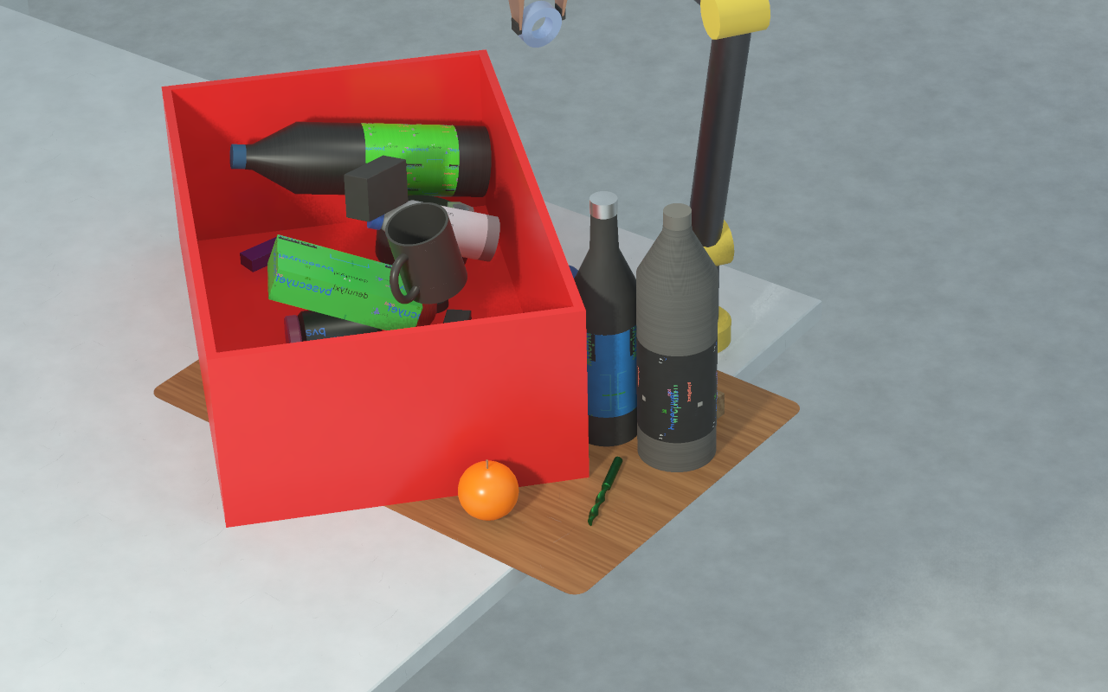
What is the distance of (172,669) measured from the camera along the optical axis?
9.030 ft

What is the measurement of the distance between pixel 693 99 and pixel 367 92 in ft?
7.159

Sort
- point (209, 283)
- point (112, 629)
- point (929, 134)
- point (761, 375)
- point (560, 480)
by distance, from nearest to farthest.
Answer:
point (112, 629)
point (560, 480)
point (209, 283)
point (761, 375)
point (929, 134)

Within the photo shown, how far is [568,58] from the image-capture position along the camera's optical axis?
5623 millimetres

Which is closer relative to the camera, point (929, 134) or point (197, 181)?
point (197, 181)

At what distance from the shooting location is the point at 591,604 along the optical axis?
164.18 inches

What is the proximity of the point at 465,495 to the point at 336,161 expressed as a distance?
550 millimetres

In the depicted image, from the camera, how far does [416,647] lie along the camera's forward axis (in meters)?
2.772

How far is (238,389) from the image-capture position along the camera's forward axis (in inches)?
112.10

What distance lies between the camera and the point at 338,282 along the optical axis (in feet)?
10.072

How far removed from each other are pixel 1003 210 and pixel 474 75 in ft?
6.425

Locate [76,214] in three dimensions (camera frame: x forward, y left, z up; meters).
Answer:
(3.490, 0.610, 0.169)

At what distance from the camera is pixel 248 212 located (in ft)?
11.206

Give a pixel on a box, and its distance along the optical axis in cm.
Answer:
(337, 285), 306.4 cm

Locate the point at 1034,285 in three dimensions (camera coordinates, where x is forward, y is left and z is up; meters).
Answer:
(4.878, -0.859, 0.109)

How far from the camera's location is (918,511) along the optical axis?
434.1 centimetres

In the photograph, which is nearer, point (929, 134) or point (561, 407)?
point (561, 407)

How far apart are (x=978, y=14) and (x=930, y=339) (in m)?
1.236
